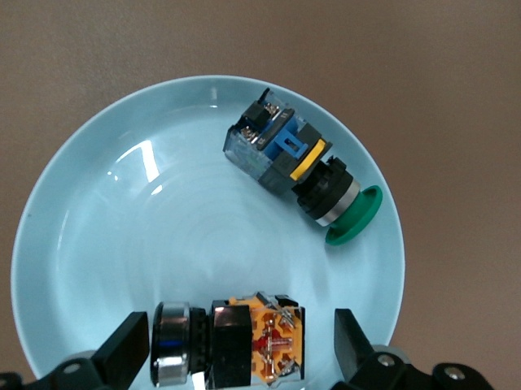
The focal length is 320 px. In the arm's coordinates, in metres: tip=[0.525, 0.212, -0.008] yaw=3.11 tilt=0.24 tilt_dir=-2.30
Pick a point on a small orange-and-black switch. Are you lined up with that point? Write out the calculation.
Small orange-and-black switch: pixel (232, 344)
Where the gripper would land: (243, 317)
Error right in the picture ≈ -0.008 m
Error up in the picture ≈ -0.003 m
Picture right, in the arm's axes = (cos(yaw), sin(yaw)) = (cos(3.11), sin(3.11)) = (-1.000, 0.032)
Picture up, in the arm's axes = (-sin(yaw), cos(yaw)) = (-0.032, -1.000)
Move = error right × picture right + error up × picture up = -0.008 × (-1.000, 0.032) + (-0.003) × (-0.032, -1.000) = (0.008, 0.003) m
Target = tip + move = (0.525, 0.212) + (0.008, 0.003) = (0.533, 0.215) m
Distance to move = √(0.008² + 0.003²) = 0.009 m
Lined up (within 0.02 m)? 0.009 < 0.02, so yes
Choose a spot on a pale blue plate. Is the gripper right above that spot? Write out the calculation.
Pale blue plate: pixel (98, 236)
Where the gripper would land: (243, 317)
Error right in the picture ≈ -0.072 m
Error up in the picture ≈ 0.044 m
Picture right, in the arm's axes = (cos(yaw), sin(yaw)) = (cos(3.11), sin(3.11)) = (-1.000, 0.032)
Picture up, in the arm's axes = (-sin(yaw), cos(yaw)) = (-0.032, -1.000)
Move = error right × picture right + error up × picture up = -0.072 × (-1.000, 0.032) + 0.044 × (-0.032, -1.000) = (0.071, -0.046) m
Target = tip + move = (0.525, 0.212) + (0.071, -0.046) = (0.596, 0.166) m
Distance to move = √(0.071² + (-0.046)²) = 0.085 m
Lined up (within 0.02 m)? 0.085 ≥ 0.02, so no
